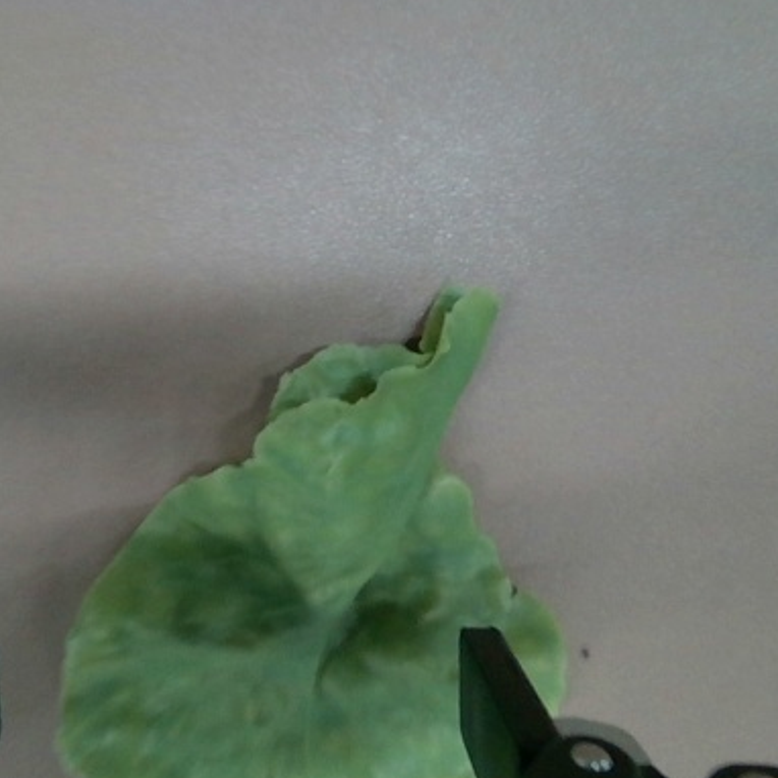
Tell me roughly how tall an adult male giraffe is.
An adult male giraffe is roughly 5 to 5.5 metres tall.
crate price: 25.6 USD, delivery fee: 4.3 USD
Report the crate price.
The crate price is 25.6 USD.
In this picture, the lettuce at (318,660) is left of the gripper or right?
right
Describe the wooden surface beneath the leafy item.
It's plain grey, not visibly wooden.
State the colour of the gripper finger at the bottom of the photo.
The gripper finger is black.
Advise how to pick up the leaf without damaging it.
Grip it gently; it tears easily.
